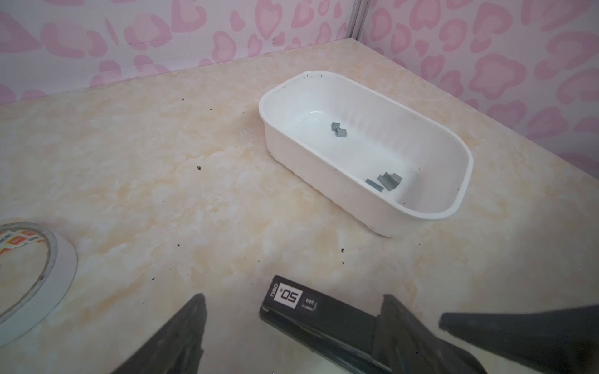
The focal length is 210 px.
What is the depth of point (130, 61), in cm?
38.9
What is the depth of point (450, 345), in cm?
16.4
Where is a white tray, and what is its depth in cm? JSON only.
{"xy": [396, 142], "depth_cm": 31.2}
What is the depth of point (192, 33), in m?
0.418
